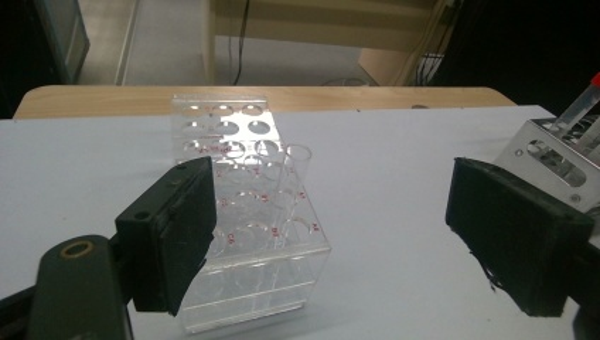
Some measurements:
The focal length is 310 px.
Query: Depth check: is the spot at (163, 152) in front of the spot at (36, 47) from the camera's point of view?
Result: yes
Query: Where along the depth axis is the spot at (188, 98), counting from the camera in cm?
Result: approximately 24.6 cm
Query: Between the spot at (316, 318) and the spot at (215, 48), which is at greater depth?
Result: the spot at (215, 48)
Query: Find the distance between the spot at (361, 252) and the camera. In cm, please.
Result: approximately 25.6 cm
